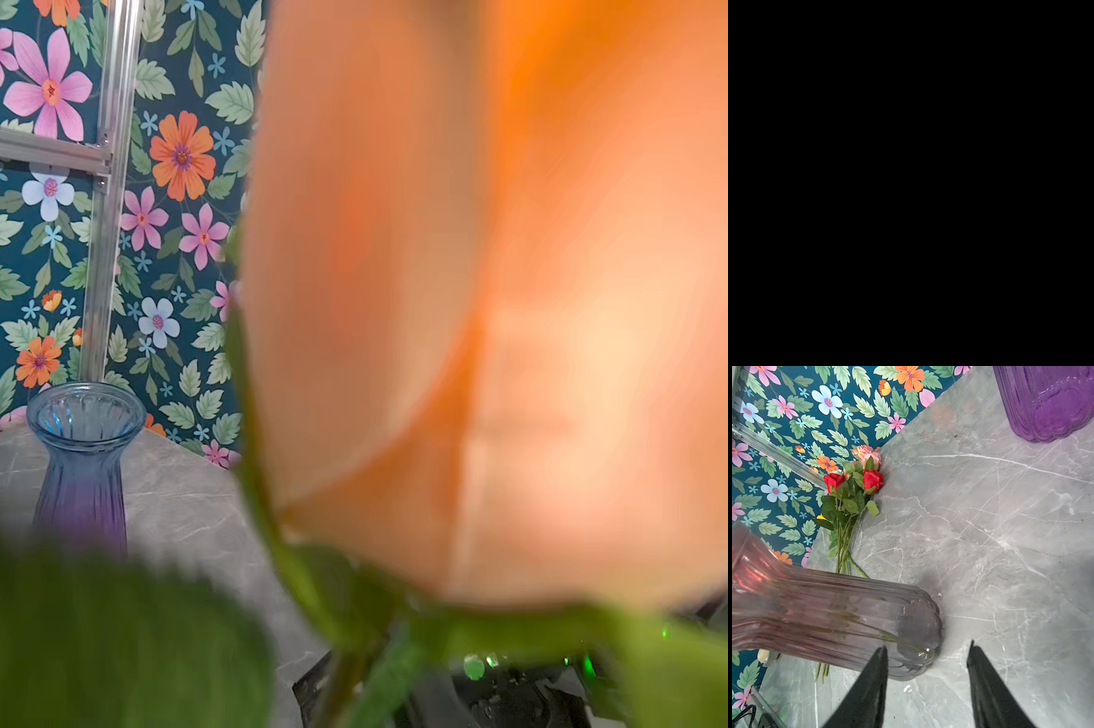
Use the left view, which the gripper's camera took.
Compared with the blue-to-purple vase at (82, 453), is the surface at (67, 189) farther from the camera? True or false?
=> true
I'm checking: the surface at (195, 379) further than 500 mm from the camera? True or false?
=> true
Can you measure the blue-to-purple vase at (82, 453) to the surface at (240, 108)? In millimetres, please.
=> 500 mm
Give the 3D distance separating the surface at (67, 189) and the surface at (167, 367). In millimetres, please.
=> 321 mm
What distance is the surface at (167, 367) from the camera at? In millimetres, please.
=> 729 mm
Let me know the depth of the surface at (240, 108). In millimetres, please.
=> 574 mm
